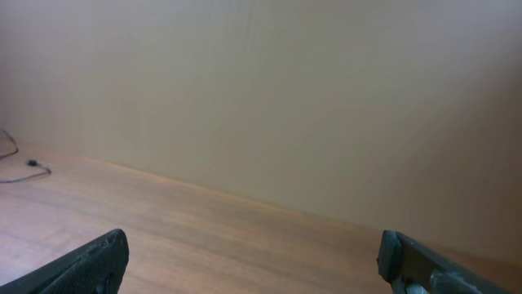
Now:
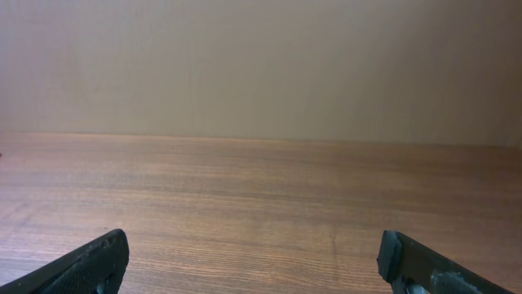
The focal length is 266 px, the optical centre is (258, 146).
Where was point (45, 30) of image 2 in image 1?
[119, 76]
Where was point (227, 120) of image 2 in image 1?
[254, 183]
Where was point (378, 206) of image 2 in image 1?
out of view
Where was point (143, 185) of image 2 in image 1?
[167, 234]
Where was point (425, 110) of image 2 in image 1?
[443, 215]
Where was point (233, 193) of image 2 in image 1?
[248, 261]
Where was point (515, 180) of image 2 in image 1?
out of view
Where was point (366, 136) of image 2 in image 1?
[382, 227]
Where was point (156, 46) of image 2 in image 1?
[206, 107]
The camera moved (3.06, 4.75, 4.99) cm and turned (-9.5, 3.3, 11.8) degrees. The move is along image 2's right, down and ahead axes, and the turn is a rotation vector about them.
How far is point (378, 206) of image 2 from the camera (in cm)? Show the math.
Match in image 1: out of view, so can't triangulate
Depth ≈ 40.0 cm
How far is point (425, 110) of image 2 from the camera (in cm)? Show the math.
Match in image 1: (443, 215)
Lens distortion: small
Corrected for the turn = (443, 215) rotated by (9.5, -3.3, -11.8) degrees = (424, 133)
Shift in y = 133 - 110 = 23 px
Pixels from centre = 133 - 146 = -13 px
Depth = (focal length * move down - pixels from centre * move ahead) / shift = (266 * 4.75 - (-13) * 4.99) / 23 = (1263.5 - (-64.87)) / 23 = 1328.37 / 23 = 57.8 cm
